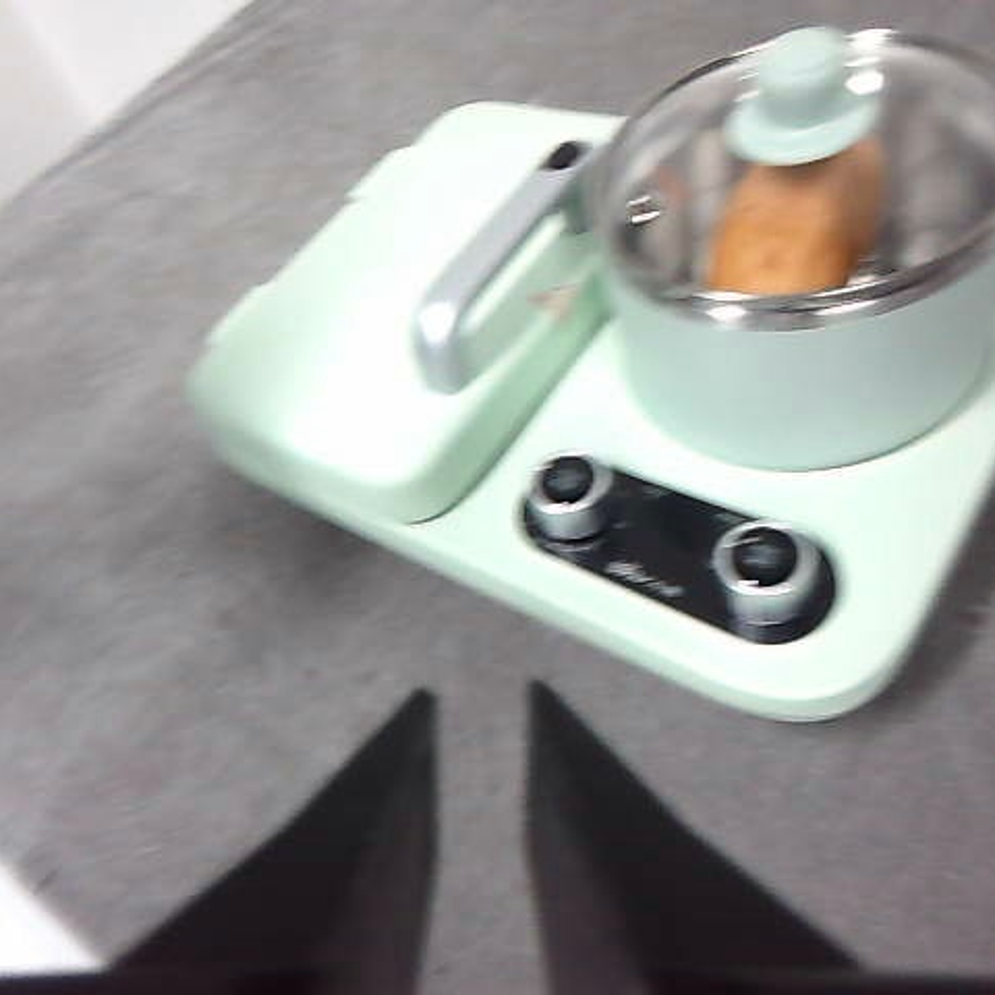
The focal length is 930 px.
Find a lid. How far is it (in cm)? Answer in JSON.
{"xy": [954, 123], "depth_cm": 34.7}
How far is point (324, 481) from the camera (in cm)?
42.4
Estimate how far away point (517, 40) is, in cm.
76.6
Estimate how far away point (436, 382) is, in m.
0.404
